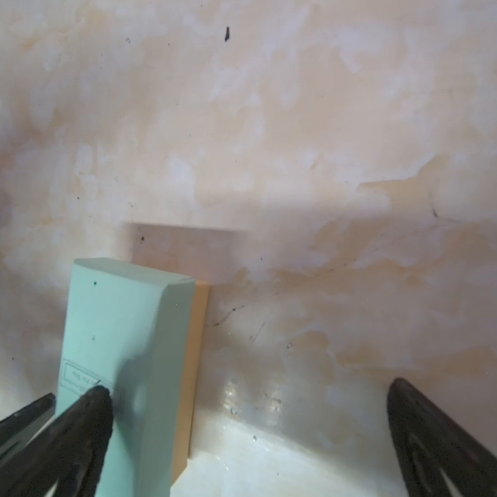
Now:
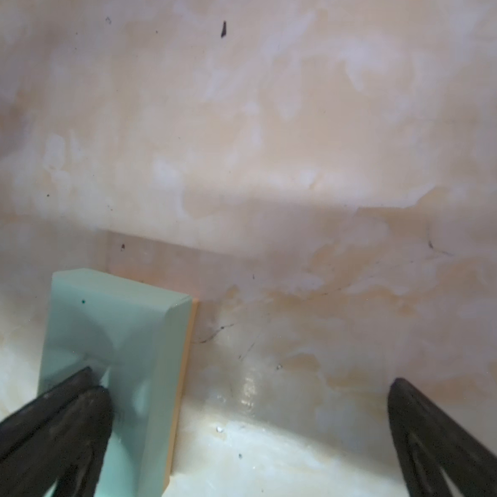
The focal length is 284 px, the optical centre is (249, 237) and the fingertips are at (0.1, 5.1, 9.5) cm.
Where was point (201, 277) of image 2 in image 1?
[212, 262]
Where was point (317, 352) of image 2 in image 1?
[326, 329]
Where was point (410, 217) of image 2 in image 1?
[411, 187]
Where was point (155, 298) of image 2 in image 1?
[157, 277]
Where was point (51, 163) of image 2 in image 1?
[80, 169]
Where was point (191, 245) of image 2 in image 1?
[202, 232]
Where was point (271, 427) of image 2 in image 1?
[283, 408]
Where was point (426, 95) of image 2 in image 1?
[420, 68]
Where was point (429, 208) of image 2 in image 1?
[430, 177]
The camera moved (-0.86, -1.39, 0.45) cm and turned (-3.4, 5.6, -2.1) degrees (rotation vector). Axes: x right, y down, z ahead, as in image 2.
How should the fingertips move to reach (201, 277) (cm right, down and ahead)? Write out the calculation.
Match in image 1: (212, 262)
Lens distortion: small
Without the rotation = (212, 262) rotated by (3.4, -5.6, 2.1) degrees = (183, 243)
Parallax in y = 243 - 277 = -34 px
Pixels from centre = 243 - 237 = 6 px
Depth = (focal length · move down - pixels from centre · move ahead) / parallax = (284 · (-1.39) - 6 · 0.45) / (-34) = (-394.76 - 2.7) / (-34) = -397.46 / (-34) = 11.7 cm
Right of the camera = (x - centre x) · depth / focal length = (201 - 249) · 11.7 / 284 = -2.0 cm
Down from the camera = (y - centre y) · depth / focal length = (277 - 237) · 11.7 / 284 = 1.6 cm
From the fingertips = (right, down, depth) - fingertips = (-2.0, 1.6, 11.7) - (0.1, 5.1, 9.5) = (-2.1, -3.5, 2.2) cm
Is that point where the fingertips would close? no
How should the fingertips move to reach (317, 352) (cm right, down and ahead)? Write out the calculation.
Match in image 1: (326, 329)
Lens distortion: small
Without the rotation = (326, 329) rotated by (3.4, -5.6, 2.1) degrees = (293, 311)
Parallax in y = 311 - 352 = -41 px
Pixels from centre = 311 - 237 = 74 px
Depth = (focal length · move down - pixels from centre · move ahead) / parallax = (284 · (-1.39) - 74 · 0.45) / (-41) = (-394.76 - 33.3) / (-41) = -428.06 / (-41) = 10.4 cm
Right of the camera ≈ 2.5 cm
Down from the camera ≈ 3.9 cm
From the fingertips = (right, down, depth) - fingertips = (2.5, 3.9, 10.4) - (0.1, 5.1, 9.5) = (2.4, -1.2, 0.9) cm
Is that point where the fingertips would close? maybe
